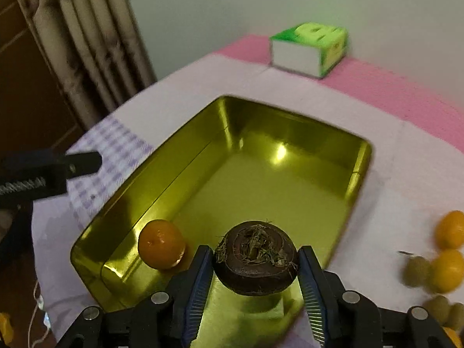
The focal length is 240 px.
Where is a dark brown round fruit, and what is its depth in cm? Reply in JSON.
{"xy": [256, 261], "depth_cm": 10.1}
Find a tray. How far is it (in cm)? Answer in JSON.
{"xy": [243, 160], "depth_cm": 25.5}
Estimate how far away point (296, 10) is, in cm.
38.8
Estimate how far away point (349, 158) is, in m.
0.218
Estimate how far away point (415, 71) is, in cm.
32.2
